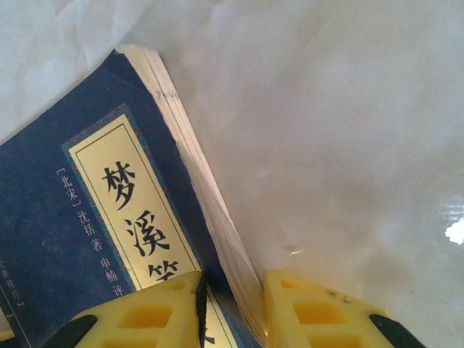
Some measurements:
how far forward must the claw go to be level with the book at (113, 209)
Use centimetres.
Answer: 1.5 centimetres
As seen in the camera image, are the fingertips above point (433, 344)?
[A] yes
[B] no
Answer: A
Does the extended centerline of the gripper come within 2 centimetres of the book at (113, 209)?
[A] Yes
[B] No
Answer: B
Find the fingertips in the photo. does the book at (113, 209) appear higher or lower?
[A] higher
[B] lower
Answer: A
